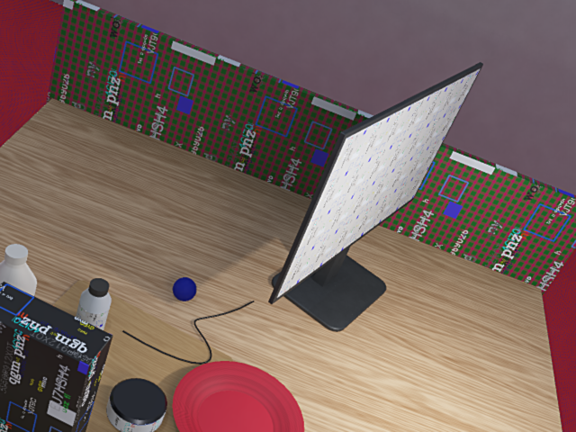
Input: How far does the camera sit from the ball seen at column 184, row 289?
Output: Depth: 1.38 m.
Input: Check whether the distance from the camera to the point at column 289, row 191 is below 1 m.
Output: No
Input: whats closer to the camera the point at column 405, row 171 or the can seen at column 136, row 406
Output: That's the can seen at column 136, row 406.
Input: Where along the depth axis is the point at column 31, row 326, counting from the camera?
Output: I'd estimate 0.98 m.
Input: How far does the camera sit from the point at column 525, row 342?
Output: Depth: 1.64 m.
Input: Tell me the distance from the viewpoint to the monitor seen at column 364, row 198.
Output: Roughly 1.39 m from the viewpoint.
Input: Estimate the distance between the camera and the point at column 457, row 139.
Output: About 4.03 m.
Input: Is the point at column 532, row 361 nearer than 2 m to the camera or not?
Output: Yes
